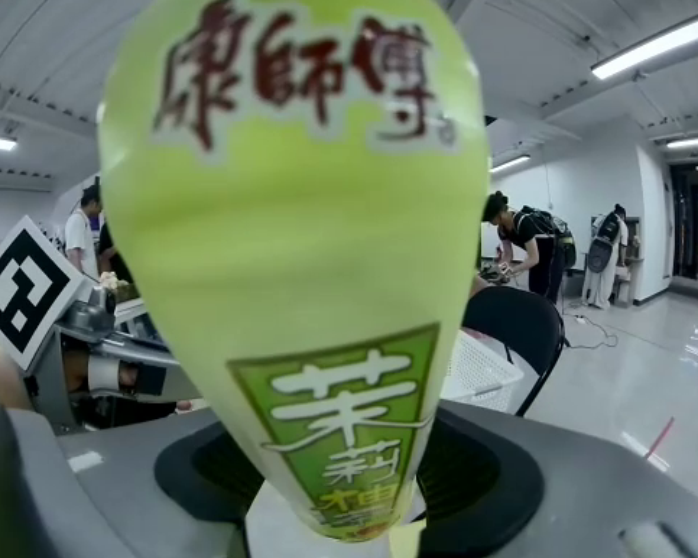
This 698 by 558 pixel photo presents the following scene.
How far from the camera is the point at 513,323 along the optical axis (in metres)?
0.59

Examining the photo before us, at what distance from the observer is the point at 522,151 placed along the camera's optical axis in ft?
11.67

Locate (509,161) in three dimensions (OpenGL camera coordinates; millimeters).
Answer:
(3354, 2494, -3711)

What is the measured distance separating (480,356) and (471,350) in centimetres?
5.1

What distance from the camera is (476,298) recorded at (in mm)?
781

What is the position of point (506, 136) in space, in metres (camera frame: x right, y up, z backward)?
(2.979, 2.721, -3.238)

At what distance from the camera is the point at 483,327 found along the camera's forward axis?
70.5 cm

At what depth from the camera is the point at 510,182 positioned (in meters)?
4.16

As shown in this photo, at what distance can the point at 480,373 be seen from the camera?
2.015 feet

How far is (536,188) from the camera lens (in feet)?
11.58

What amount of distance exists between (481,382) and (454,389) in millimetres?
182

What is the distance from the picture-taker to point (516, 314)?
0.59 meters

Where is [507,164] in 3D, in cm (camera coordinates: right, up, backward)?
(336.2, 246.2, -378.2)

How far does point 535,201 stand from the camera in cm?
362.4
